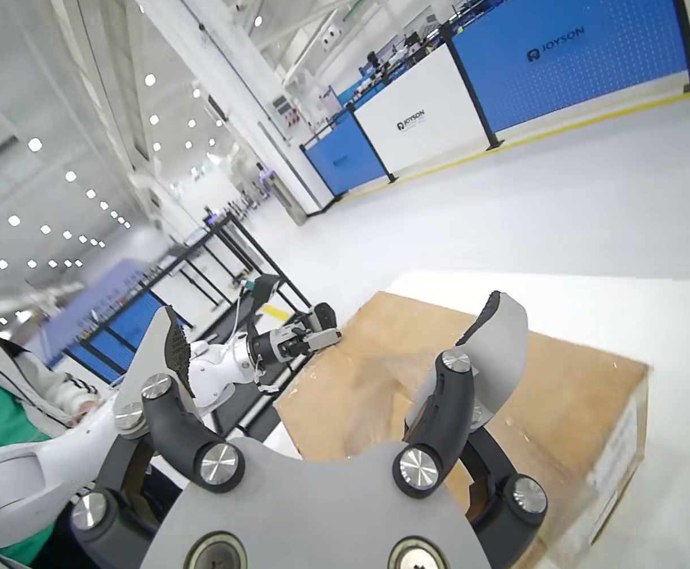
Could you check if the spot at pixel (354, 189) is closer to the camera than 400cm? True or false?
False.
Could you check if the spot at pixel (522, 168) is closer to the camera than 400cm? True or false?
True.
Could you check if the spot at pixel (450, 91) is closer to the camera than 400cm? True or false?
True.
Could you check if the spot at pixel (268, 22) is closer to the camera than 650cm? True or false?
True.
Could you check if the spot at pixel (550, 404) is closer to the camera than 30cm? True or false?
True.
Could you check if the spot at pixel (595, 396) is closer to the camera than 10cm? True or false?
False.
